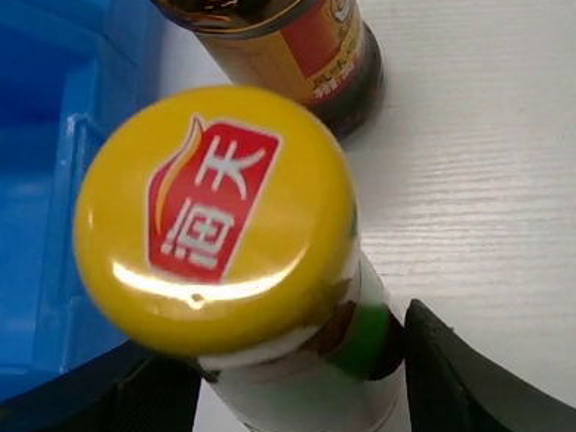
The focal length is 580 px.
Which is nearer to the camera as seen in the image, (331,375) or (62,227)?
(331,375)

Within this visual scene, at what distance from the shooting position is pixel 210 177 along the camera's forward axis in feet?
0.27

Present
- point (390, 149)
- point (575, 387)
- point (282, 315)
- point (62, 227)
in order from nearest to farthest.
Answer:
point (282, 315)
point (575, 387)
point (62, 227)
point (390, 149)

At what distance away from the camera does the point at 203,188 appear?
82mm

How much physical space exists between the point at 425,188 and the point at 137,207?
187mm

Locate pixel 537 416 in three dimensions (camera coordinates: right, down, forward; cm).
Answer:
(3.3, 2.7, 7.3)

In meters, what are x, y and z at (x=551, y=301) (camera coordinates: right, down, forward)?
(0.107, 0.035, 0.223)

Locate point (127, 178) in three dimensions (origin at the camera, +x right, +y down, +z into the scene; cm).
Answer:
(-2.3, -0.5, 8.5)

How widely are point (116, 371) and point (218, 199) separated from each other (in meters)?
0.04

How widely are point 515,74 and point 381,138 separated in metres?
0.07

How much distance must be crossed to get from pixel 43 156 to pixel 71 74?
75 millimetres

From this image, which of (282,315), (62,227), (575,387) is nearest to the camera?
(282,315)

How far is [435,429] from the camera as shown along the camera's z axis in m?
0.10

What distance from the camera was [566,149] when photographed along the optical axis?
0.24m

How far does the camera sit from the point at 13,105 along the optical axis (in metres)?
0.29

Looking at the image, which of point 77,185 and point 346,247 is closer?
point 346,247

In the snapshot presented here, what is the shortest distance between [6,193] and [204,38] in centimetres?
17.7

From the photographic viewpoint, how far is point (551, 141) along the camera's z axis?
0.787 feet

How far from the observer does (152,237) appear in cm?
8.0

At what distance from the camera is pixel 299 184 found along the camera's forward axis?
0.264ft

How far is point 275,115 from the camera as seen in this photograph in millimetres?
86

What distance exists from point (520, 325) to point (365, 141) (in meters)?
0.10

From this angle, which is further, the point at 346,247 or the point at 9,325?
the point at 9,325
